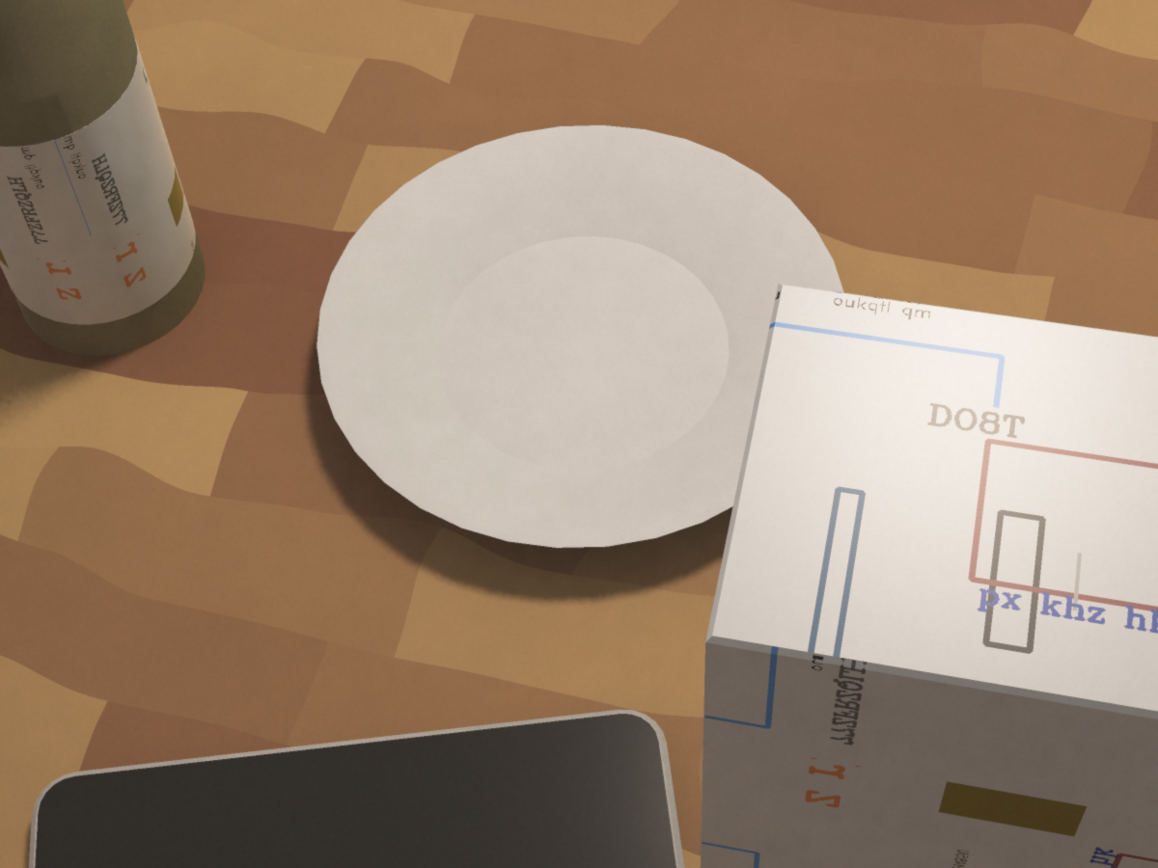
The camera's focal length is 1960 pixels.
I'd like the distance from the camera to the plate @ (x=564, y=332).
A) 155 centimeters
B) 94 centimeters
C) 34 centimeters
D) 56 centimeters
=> D
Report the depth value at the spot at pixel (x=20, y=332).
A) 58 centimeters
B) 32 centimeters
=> A
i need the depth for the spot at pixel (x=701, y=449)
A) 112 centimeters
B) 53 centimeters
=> B
